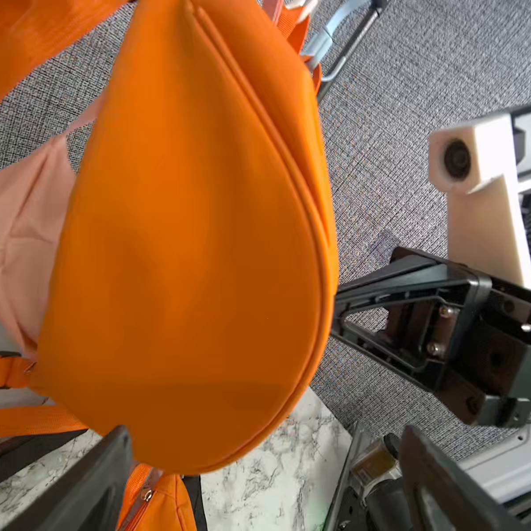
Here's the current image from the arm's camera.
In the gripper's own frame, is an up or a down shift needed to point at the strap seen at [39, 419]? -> down
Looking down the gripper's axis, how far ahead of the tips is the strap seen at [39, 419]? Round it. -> roughly 14 cm
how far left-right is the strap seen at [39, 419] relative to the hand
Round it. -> left by 22 cm
